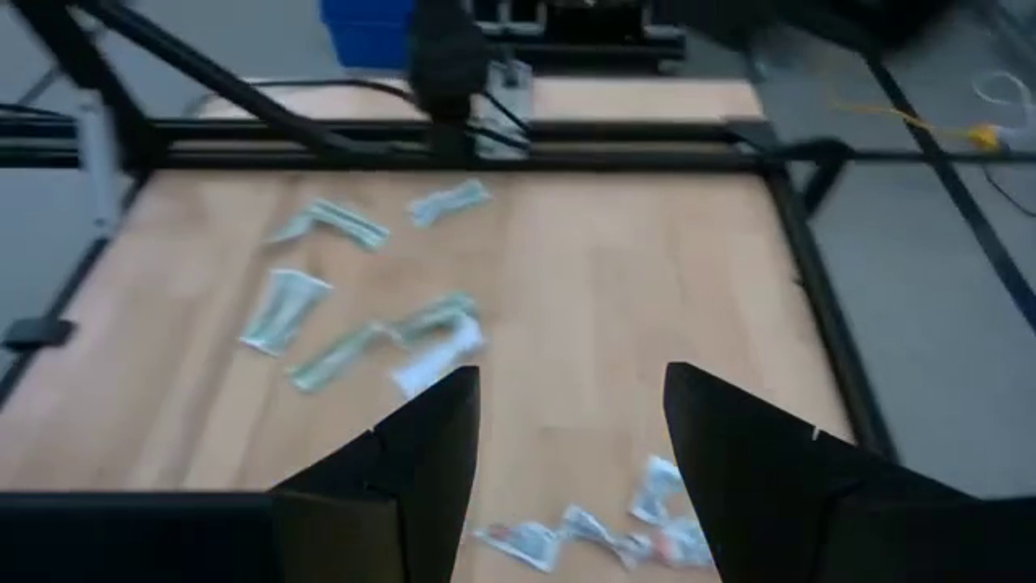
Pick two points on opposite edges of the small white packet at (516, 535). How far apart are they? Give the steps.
Real size ~ 5.1 cm
Opposite edges: (492, 524), (557, 554)
Apparent size = sqrt((557 - 492)**2 + (554 - 524)**2) = 72 px
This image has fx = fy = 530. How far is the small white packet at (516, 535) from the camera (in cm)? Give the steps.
Distance = focal length * real size / apparent size = 530 * 5.1 / 72 = 37.5 cm
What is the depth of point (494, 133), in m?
0.611
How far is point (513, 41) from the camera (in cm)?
209.4
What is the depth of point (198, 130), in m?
0.637
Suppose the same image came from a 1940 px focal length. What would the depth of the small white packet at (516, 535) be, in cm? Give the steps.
Distance = focal length * real size / apparent size = 1940 * 5.1 / 72 = 137.4 cm
